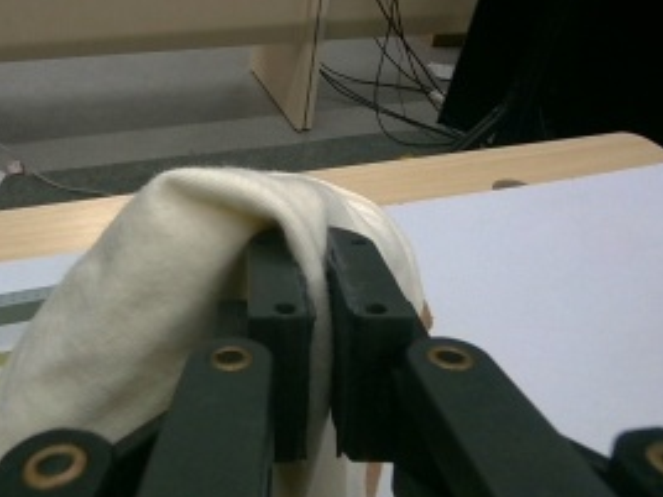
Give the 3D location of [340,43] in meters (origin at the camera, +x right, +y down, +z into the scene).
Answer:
(0.035, -0.990, 2.588)

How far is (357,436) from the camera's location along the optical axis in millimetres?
82

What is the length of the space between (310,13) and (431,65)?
96.6 centimetres

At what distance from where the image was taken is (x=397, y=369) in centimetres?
7.7

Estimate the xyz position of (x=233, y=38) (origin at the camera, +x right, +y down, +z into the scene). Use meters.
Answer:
(-0.314, -0.673, 1.675)

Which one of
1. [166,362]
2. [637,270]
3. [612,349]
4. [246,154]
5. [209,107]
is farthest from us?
[209,107]

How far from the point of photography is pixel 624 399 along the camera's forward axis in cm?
38.0

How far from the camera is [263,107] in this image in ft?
6.90

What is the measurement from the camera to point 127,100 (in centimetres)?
202.8

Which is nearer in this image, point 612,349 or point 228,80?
point 612,349

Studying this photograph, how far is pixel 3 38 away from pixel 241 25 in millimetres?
699

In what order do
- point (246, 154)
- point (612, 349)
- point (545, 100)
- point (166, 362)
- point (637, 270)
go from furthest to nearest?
point (246, 154)
point (545, 100)
point (637, 270)
point (612, 349)
point (166, 362)

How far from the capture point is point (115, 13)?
1.47 meters

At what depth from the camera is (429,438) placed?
6.5 centimetres

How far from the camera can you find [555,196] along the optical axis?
0.56 metres

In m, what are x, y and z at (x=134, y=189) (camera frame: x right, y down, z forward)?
(-0.608, -0.183, 1.592)

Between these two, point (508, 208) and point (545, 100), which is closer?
point (508, 208)

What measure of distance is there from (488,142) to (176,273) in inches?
66.65

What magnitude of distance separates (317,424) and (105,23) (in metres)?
1.68

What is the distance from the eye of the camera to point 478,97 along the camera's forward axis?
1.67 meters

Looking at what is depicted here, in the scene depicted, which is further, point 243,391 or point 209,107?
point 209,107

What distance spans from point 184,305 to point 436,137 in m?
1.95

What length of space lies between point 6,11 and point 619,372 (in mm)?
1617
